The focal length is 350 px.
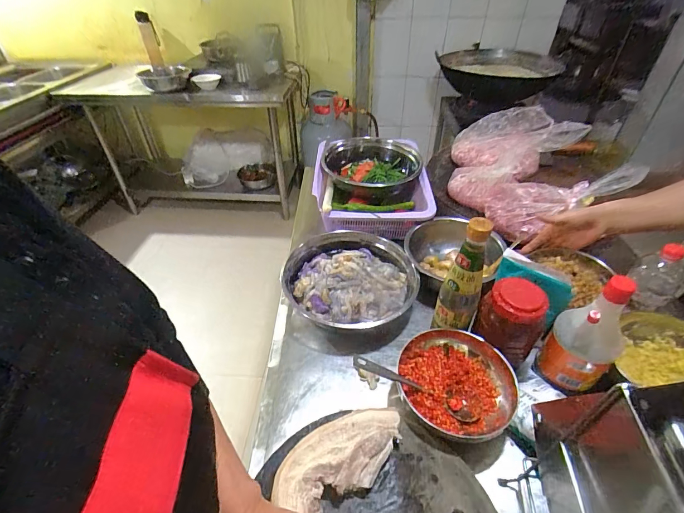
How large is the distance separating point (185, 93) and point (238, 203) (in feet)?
2.208

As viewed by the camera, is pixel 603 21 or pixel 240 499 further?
pixel 603 21

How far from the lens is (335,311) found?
64.9 cm

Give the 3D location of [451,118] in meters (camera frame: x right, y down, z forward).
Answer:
(0.648, -0.820, 2.100)

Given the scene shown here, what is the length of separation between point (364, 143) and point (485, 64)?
3.627 feet

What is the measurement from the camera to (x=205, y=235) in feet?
7.187

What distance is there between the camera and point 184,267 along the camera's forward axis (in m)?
2.034

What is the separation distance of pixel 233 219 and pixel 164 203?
486 millimetres

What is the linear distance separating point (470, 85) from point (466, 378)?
1702 millimetres

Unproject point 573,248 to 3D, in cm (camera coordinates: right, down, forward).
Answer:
(45.0, -1.6, 68.8)

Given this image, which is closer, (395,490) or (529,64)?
(395,490)

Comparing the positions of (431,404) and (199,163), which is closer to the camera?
(431,404)

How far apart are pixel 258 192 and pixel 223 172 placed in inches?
11.72

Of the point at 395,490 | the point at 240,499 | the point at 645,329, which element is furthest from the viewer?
the point at 645,329

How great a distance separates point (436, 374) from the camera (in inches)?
21.92

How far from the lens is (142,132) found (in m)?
2.473

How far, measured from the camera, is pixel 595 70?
6.890 feet

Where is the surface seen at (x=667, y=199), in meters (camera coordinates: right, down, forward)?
(0.559, -0.097, 0.608)

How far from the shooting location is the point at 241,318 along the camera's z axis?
1.747 meters

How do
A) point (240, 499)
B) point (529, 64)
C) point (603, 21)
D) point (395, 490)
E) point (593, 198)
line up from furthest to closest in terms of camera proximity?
point (603, 21)
point (529, 64)
point (593, 198)
point (395, 490)
point (240, 499)

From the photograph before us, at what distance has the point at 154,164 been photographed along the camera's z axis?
2504 mm

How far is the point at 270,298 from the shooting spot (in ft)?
5.928

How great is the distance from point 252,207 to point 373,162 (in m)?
1.409
